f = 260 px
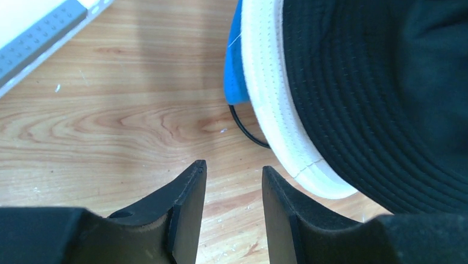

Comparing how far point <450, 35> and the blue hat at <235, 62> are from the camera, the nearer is point <450, 35>.
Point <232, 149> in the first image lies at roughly 0.307 m from the camera.
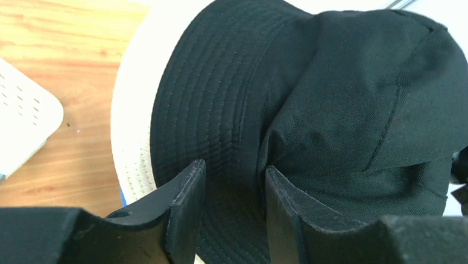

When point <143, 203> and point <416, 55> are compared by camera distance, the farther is point <416, 55>.
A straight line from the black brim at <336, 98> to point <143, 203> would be 0.103 m long.
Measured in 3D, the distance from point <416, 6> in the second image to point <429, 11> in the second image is 0.031 m.
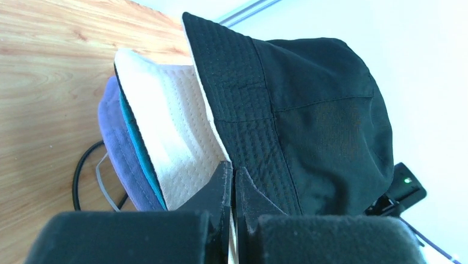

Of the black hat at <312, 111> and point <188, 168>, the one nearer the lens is point <188, 168>.
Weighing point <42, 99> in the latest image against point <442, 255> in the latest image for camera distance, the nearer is point <42, 99> in the latest image.
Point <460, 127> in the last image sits 0.630 m from the camera.
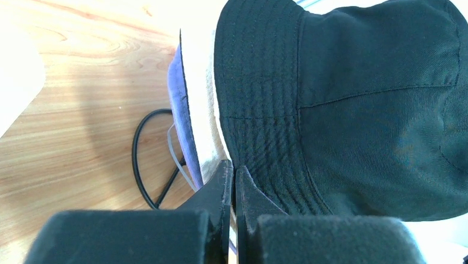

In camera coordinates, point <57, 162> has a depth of 0.203 m.
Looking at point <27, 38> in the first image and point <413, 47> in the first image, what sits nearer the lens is point <413, 47> in the first image.
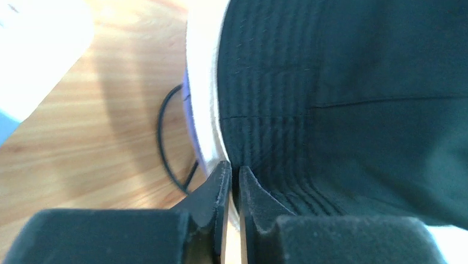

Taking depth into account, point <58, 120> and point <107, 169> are 0.049 m apart.
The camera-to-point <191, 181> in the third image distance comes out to 0.149 m.
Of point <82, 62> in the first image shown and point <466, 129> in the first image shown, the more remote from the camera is point <82, 62> in the first image shown.
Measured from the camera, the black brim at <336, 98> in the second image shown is 0.132 m away.
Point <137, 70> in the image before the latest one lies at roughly 0.308 m from the camera.
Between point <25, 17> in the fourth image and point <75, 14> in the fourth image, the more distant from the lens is point <75, 14> in the fourth image.
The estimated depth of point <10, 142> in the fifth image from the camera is 0.155 m.
